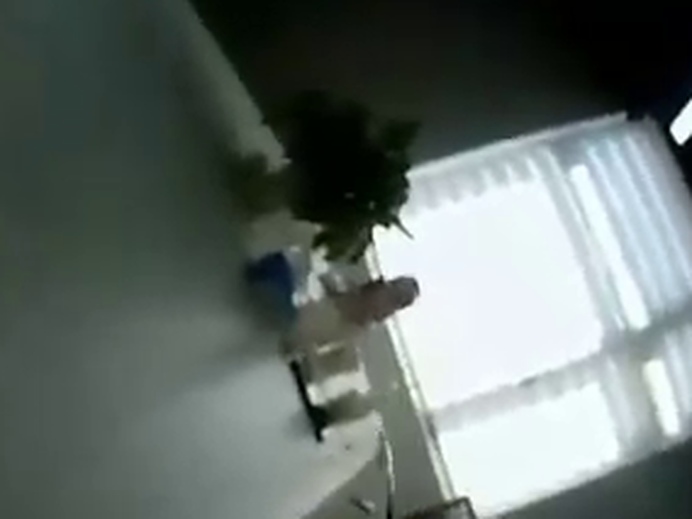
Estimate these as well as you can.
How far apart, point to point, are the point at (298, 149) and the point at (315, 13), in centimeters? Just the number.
208.8

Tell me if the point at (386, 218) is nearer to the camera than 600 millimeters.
No.

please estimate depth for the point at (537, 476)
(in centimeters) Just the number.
213.1

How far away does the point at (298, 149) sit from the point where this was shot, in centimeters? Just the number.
105.0

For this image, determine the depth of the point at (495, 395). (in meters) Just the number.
2.247

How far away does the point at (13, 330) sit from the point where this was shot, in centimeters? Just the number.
27.9

